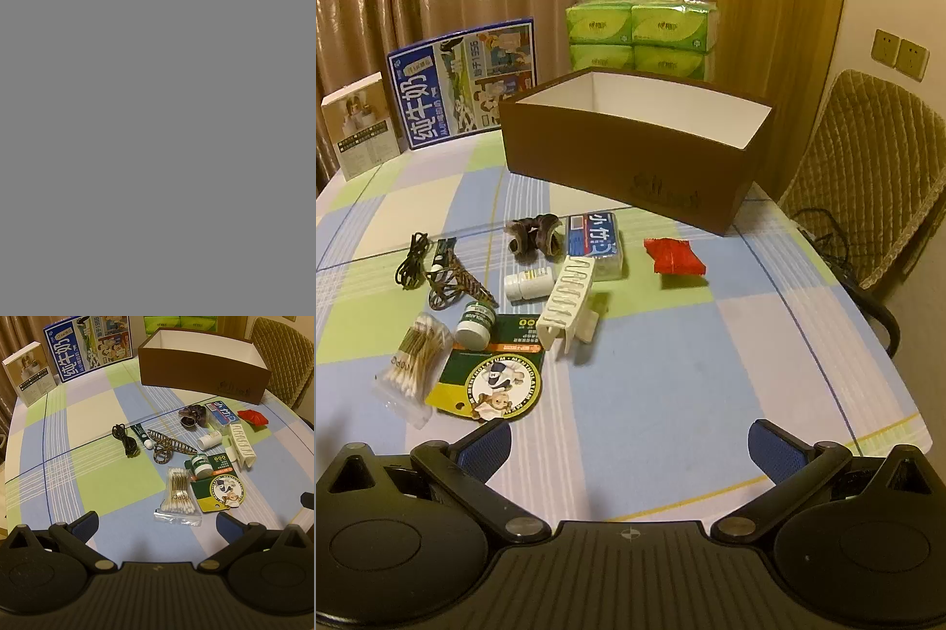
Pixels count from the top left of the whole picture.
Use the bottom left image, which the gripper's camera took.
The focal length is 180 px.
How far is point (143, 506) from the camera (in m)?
0.298
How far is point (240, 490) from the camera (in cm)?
29.7
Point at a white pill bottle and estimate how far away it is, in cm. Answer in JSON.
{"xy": [209, 439], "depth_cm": 33.8}
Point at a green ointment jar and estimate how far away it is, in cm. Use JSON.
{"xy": [200, 465], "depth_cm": 30.0}
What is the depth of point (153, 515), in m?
0.288
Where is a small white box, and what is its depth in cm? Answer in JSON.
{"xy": [29, 374], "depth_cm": 41.0}
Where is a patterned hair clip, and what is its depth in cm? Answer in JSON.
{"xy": [168, 447], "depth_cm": 33.5}
